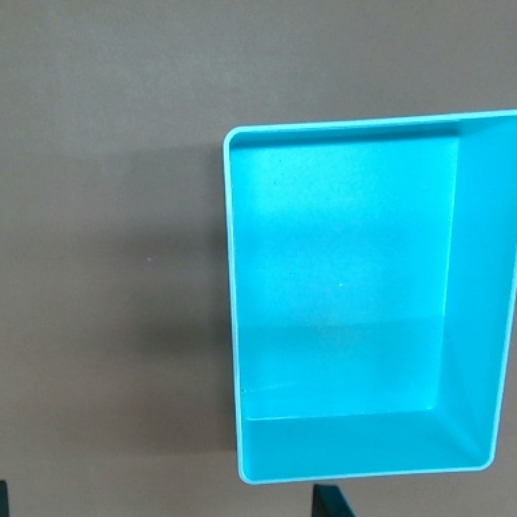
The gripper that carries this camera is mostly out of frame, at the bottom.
1. How far must I push the gripper forward so the fingertips line up with the turquoise bin at (377, 228)? [mm]
361
2. Which way should I jog the tool to line it up with the turquoise bin at (377, 228), left or right?
right
